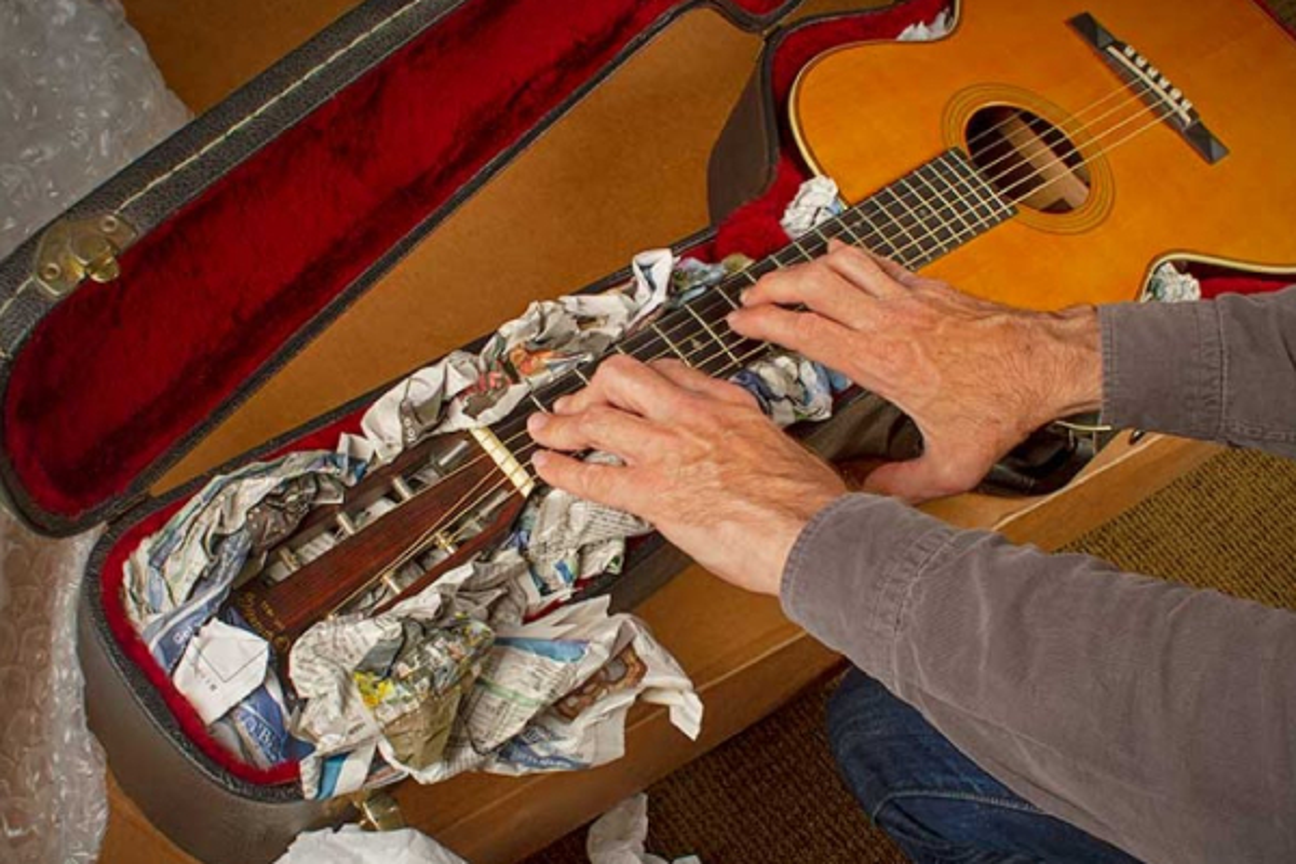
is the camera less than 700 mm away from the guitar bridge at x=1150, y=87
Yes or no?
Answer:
No.
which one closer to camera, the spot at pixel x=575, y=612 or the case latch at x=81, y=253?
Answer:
The case latch at x=81, y=253.
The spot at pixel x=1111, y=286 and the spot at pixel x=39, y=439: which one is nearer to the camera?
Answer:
The spot at pixel x=39, y=439.
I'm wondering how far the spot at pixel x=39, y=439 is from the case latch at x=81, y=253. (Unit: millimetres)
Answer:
About 115 mm.
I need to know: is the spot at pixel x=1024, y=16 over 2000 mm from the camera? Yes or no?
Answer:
No.
